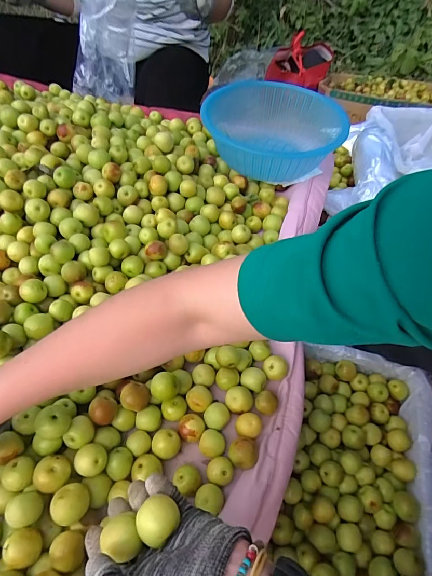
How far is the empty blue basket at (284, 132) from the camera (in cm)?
71.4
